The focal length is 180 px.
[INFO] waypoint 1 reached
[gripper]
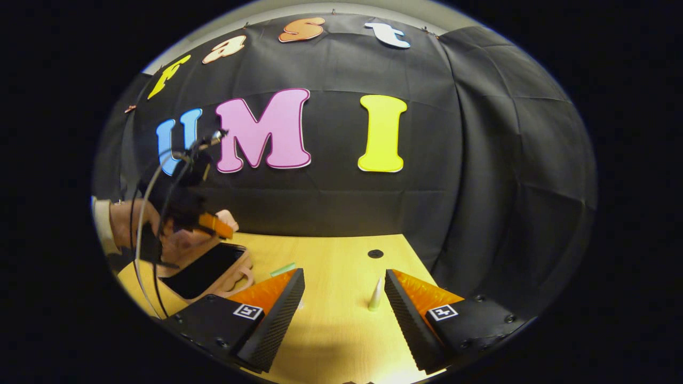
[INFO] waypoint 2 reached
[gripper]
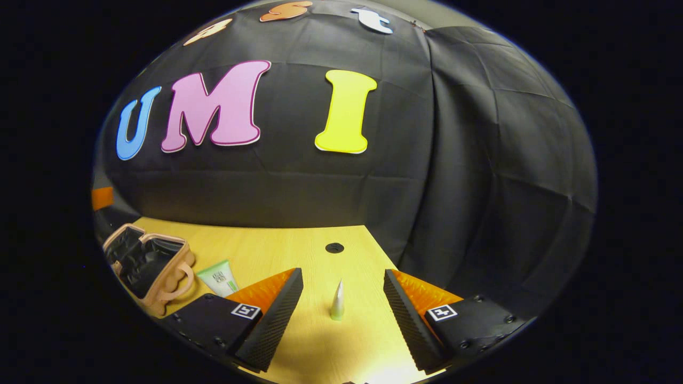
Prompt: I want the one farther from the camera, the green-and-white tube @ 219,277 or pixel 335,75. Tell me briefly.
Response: Pixel 335,75 is deeper.

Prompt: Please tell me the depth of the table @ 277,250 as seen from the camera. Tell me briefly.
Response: About 44.8 cm from the camera.

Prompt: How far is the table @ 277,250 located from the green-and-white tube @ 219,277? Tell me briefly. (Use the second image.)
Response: About 28.2 cm apart.

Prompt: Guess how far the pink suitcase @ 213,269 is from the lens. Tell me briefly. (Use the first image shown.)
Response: The camera is 31.3 cm from the pink suitcase @ 213,269.

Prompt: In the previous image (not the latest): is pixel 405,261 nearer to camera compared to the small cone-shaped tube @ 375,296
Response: no

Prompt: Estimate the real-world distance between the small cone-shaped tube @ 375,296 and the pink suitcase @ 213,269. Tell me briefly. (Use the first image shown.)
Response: Best guess: 40.7 cm.

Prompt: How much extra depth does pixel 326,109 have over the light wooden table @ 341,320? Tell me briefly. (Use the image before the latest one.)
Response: 20.5 cm behind.

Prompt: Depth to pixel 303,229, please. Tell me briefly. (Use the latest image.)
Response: 58.8 cm or so.

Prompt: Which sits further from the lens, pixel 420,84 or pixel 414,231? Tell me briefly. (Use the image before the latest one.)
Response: Pixel 414,231 lies farther out.

